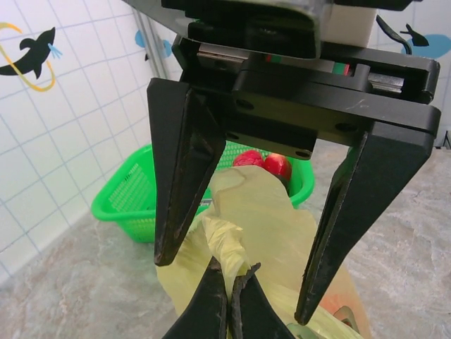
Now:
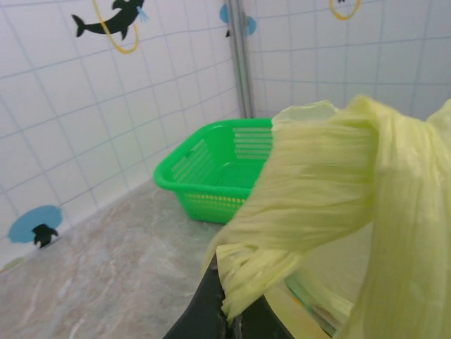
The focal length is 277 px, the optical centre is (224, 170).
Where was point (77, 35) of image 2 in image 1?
out of view
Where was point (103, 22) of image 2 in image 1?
[12, 64]
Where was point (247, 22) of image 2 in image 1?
[163, 45]
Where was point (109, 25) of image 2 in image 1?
[19, 66]
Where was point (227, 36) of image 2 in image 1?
[146, 59]
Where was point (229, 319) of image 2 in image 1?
on the gripper
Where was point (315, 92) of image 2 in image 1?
hidden
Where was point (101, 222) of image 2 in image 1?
[44, 263]
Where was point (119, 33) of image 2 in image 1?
[32, 72]
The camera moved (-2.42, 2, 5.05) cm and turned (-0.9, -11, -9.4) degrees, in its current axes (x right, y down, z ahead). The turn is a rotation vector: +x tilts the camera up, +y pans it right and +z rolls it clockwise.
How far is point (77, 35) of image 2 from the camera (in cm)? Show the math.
Match in image 1: out of view, so can't triangulate
Estimated depth ≈ 49.6 cm
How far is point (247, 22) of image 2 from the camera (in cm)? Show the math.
Match in image 1: (163, 45)
Lens distortion: small
With the camera's turn undone = (163, 45) rotated by (0.9, 11, 9.4) degrees = (238, 38)
Parallax in y = 38 − 22 = 16 px
Pixels from centre = 38 − 170 = -132 px
Depth = (focal length × move down − pixels from centre × move ahead) / parallax = (277 × 2 − (-132) × 5.05) / 16 = (554 − (-666.6)) / 16 = 1220.6 / 16 = 76.3 cm
